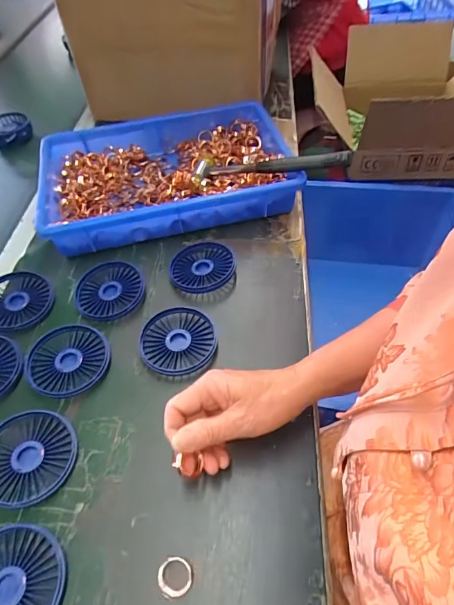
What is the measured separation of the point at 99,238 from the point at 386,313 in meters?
0.372

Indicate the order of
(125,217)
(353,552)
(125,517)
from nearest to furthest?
(353,552), (125,517), (125,217)

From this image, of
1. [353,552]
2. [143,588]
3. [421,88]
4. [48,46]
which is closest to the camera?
[353,552]

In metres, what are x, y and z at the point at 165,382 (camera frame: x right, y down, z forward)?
(-0.068, 0.088, 0.431)

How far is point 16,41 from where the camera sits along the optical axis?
1844 mm

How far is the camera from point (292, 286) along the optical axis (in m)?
0.504

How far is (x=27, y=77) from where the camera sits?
203.0 centimetres

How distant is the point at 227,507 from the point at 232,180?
44.4 cm

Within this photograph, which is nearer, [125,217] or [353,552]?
[353,552]

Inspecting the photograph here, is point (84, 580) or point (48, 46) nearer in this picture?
point (84, 580)

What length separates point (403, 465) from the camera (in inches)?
9.32

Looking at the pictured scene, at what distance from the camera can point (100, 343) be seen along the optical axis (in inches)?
17.56

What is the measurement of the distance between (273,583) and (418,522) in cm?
16.2

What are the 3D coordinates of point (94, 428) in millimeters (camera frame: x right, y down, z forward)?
(-135, 128, 397)

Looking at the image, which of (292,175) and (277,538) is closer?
(277,538)

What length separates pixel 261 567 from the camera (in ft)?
1.054

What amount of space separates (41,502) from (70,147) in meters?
0.529

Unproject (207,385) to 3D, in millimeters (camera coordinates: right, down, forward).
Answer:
(-17, 73, 342)

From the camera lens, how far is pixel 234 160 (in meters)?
0.638

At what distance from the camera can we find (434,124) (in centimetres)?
80.9

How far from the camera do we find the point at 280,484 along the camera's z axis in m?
0.361

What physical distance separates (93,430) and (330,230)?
71.2 centimetres

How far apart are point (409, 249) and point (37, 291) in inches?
33.40
